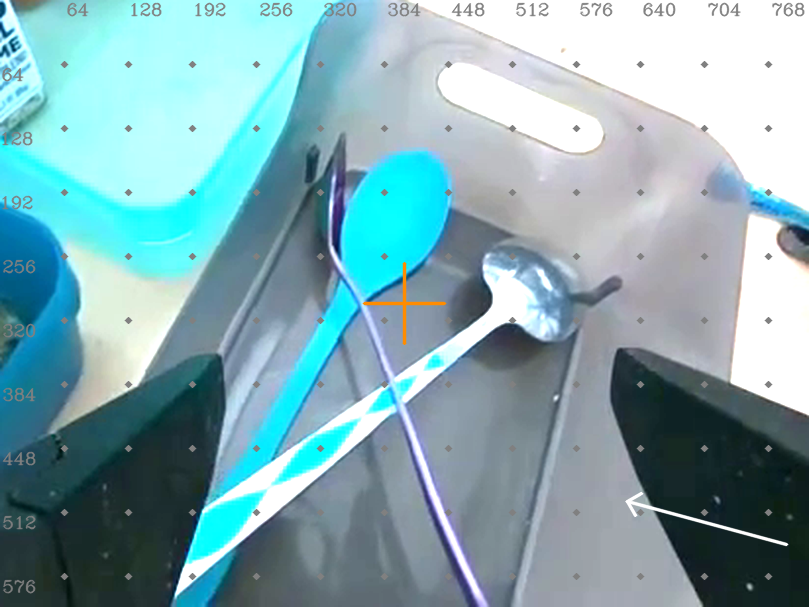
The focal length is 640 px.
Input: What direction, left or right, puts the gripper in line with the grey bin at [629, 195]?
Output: It's right for the grey bin at [629, 195].
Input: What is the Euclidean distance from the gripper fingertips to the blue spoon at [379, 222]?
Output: The fingertips are 5.3 inches from the blue spoon at [379, 222].
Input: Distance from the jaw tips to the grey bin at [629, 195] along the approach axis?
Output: 4.4 inches in the pointing direction.
